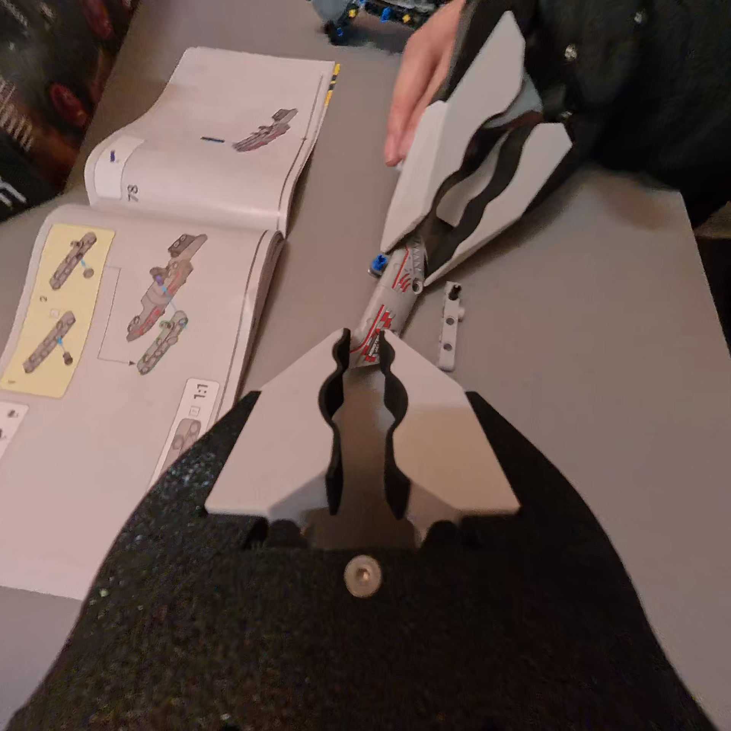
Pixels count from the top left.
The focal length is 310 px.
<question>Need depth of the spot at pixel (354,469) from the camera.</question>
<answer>14.7 cm.</answer>
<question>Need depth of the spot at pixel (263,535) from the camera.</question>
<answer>6.2 cm.</answer>
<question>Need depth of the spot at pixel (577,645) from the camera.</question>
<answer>4.3 cm.</answer>
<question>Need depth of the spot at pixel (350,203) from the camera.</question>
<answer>20.8 cm.</answer>
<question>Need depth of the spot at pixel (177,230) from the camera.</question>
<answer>17.4 cm.</answer>
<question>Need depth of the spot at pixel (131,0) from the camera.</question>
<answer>27.7 cm.</answer>
